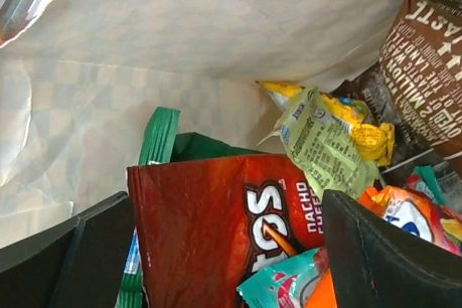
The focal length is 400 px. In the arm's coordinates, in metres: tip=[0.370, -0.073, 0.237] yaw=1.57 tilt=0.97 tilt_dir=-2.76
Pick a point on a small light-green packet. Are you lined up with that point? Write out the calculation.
Small light-green packet: at (317, 142)
Where the gripper would land if lowered vertically: (312, 180)
Gap right in the picture ≈ -0.004 m
Gap up in the picture ≈ 0.023 m
Picture right, in the arm's axes = (cos(yaw), sin(yaw)) = (cos(1.57), sin(1.57)) = (0.001, 1.000)
Picture up, in the arm's axes = (-sin(yaw), cos(yaw)) = (-1.000, 0.001)
Move = gap right × picture right + gap up × picture up = -0.004 × (0.001, 1.000) + 0.023 × (-1.000, 0.001) = (-0.023, -0.004) m
Goal = tip + move = (0.370, -0.073) + (-0.023, -0.004) = (0.347, -0.077) m
Length of the move = √((-0.023)² + (-0.004)²) = 0.023 m
Lined up (within 0.02 m)? 0.023 ≥ 0.02, so no
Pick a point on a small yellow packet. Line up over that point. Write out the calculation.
Small yellow packet: at (373, 140)
Where the gripper would land if lowered vertically: (312, 180)
Gap right in the picture ≈ 0.025 m
Gap up in the picture ≈ 0.024 m
Picture right, in the arm's axes = (cos(yaw), sin(yaw)) = (cos(1.57), sin(1.57)) = (0.001, 1.000)
Picture up, in the arm's axes = (-sin(yaw), cos(yaw)) = (-1.000, 0.001)
Move = gap right × picture right + gap up × picture up = 0.025 × (0.001, 1.000) + 0.024 × (-1.000, 0.001) = (-0.024, 0.025) m
Goal = tip + move = (0.370, -0.073) + (-0.024, 0.025) = (0.346, -0.048) m
Length of the move = √((-0.024)² + 0.025²) = 0.035 m
Lined up already (within 0.02 m)? 0.035 ≥ 0.02, so no
